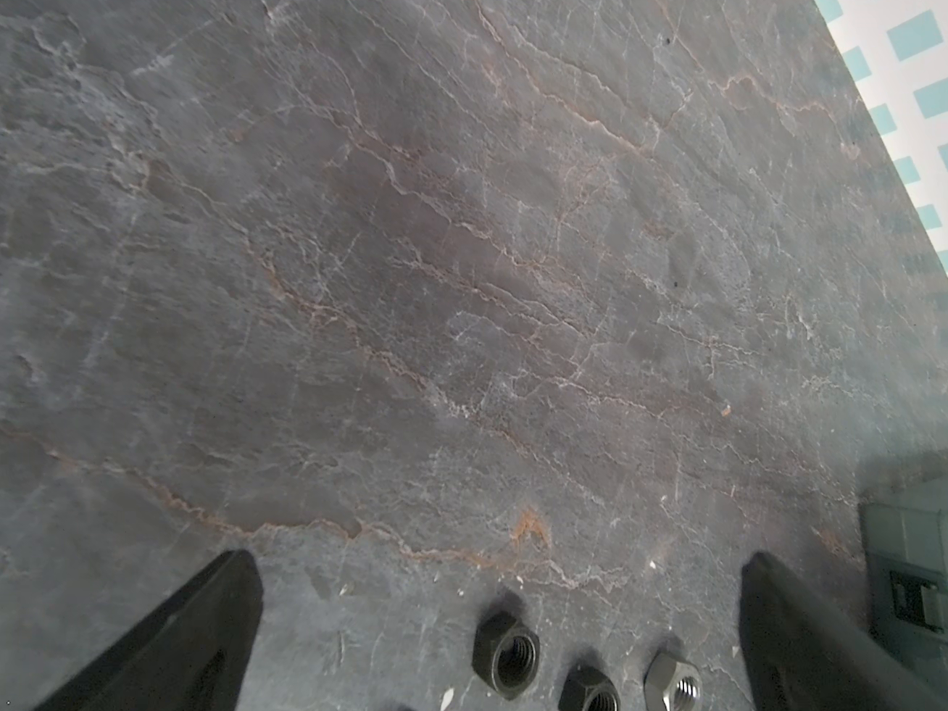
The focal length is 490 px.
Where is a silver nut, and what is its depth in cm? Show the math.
Position in the image: (675, 680)
Edges: (644, 678), (701, 706)
Size in the image = sqrt((701 - 644)^2 + (706 - 678)^2) = 64 px
Actual size ≈ 2.9 cm
Distance = focal length * actual size / size in the image = 490 * 2.9 / 64 = 22.2 cm
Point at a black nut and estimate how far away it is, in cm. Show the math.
Position in the image: (506, 643)
Edges: (477, 630), (533, 677)
Size in the image = sqrt((533 - 477)^2 + (677 - 630)^2) = 73 px
Actual size ≈ 2.5 cm
Distance = focal length * actual size / size in the image = 490 * 2.5 / 73 = 16.8 cm
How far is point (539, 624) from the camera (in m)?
0.188
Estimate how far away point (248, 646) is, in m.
0.101
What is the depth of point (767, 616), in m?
0.081
